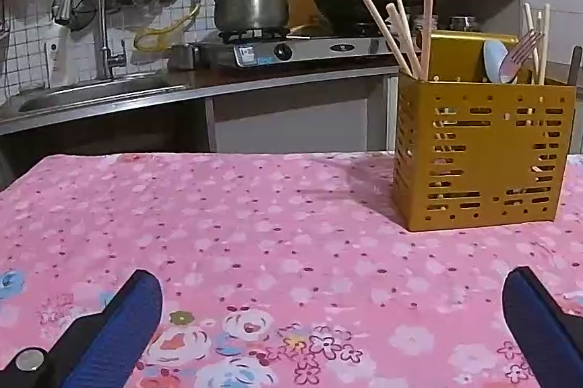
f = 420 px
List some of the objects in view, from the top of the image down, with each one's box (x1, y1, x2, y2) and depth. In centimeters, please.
- pink fork: [499, 29, 543, 84], 36.6 cm
- gas stove: [202, 36, 390, 69], 111.1 cm
- metal sink: [16, 73, 184, 114], 102.4 cm
- yellow utensil holder: [392, 75, 576, 232], 33.1 cm

